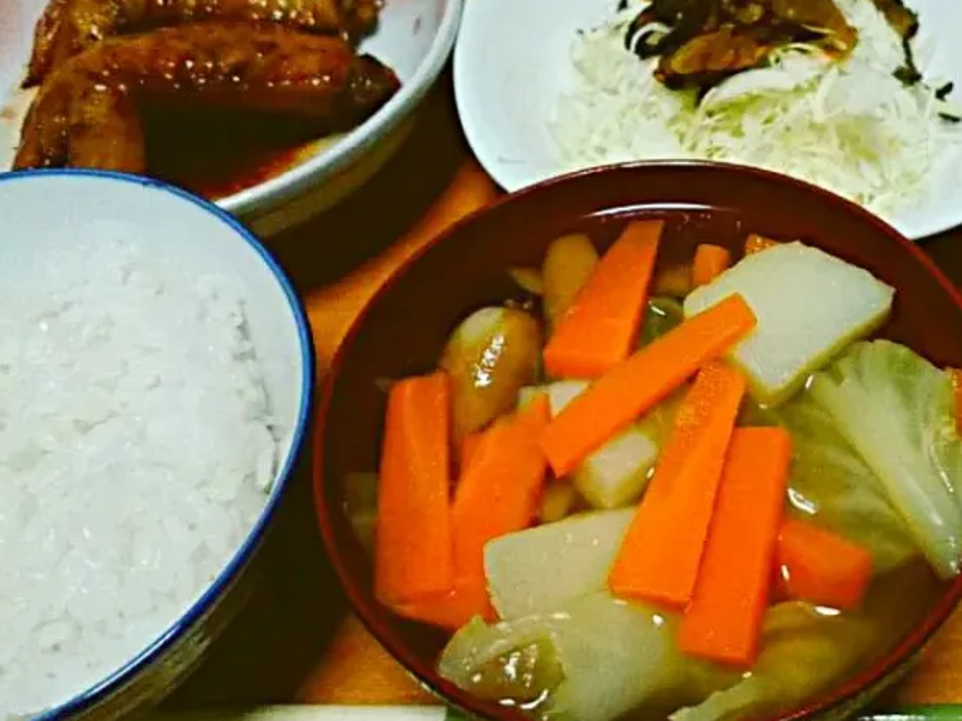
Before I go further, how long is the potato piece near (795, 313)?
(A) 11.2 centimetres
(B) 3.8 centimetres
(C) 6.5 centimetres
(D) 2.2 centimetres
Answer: (B) 3.8 centimetres
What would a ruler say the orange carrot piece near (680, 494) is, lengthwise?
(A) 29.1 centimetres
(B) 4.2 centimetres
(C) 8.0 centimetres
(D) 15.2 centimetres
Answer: (B) 4.2 centimetres
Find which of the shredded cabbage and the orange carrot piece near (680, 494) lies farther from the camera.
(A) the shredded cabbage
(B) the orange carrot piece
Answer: (A) the shredded cabbage
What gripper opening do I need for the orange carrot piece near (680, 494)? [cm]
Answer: 1.1 centimetres.
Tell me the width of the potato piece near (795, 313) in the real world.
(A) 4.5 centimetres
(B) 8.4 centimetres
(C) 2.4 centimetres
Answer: (C) 2.4 centimetres
